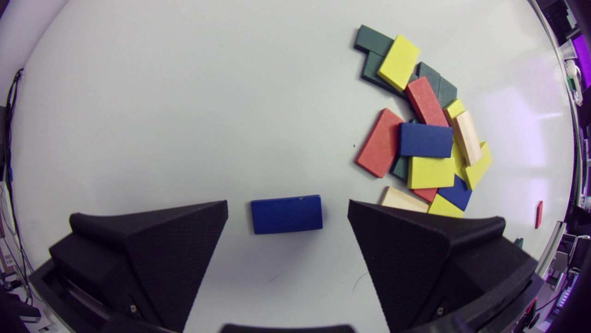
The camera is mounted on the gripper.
From end to end, how long is the single blue brick? Report lengths in centimeters. Answer in JSON.
=> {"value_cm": 4.2}
How far away does the single blue brick sit from the point where this was shot? Report lengths in centimeters. Answer in JSON.
=> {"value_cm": 12.3}
